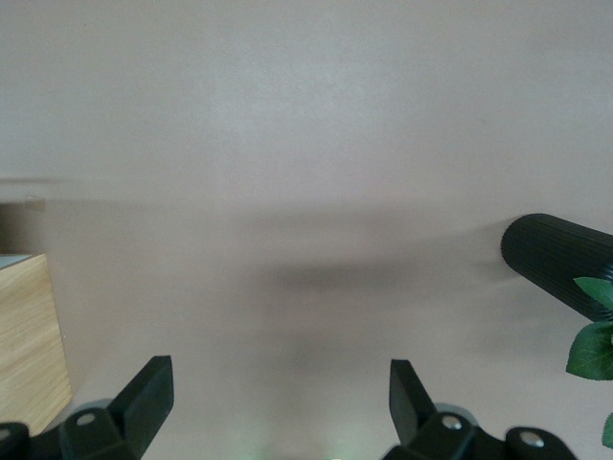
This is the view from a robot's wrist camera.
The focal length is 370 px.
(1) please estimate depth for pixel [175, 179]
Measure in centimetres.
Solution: 53.1 cm.
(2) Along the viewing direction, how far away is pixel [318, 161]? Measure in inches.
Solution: 20.5 in.
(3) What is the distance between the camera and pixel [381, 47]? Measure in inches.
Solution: 19.2 in.
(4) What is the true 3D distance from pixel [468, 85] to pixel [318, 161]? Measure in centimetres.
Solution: 22.6 cm.
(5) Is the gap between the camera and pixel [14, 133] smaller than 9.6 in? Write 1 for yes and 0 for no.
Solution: 0
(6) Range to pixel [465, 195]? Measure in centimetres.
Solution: 52.8 cm.
